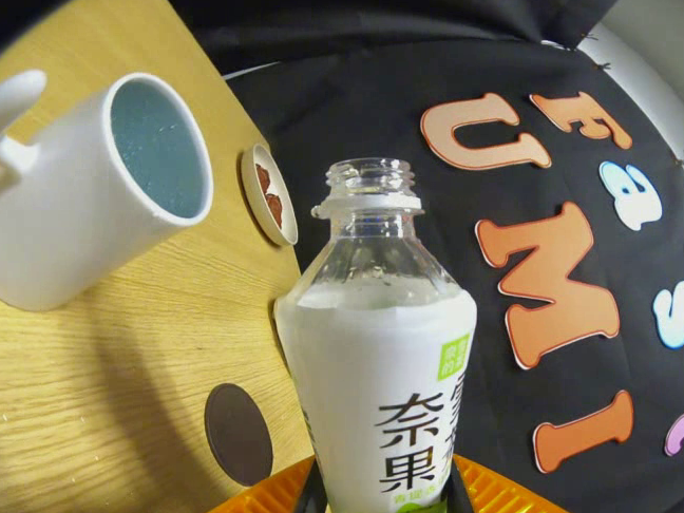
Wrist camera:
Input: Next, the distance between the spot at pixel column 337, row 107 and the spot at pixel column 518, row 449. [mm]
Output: 956 millimetres
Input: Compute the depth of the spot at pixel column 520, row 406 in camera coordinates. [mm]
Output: 536 millimetres
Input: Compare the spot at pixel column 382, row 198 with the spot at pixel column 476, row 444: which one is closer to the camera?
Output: the spot at pixel column 382, row 198
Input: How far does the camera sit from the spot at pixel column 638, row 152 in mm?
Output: 653 millimetres
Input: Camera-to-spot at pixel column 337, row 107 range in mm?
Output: 770 millimetres
